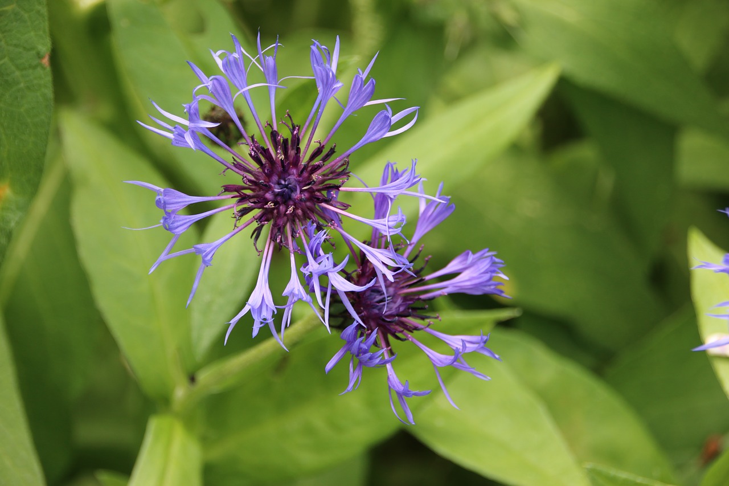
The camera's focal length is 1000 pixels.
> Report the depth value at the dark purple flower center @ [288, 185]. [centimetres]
approx. 18.4 centimetres
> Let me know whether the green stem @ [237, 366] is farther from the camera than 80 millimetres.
yes
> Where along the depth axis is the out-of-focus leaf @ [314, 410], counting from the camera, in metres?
approx. 0.222 metres
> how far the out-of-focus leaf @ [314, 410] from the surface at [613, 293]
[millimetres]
approx. 113 millimetres
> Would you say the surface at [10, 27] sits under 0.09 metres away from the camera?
no
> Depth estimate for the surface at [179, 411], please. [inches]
approx. 8.5 inches
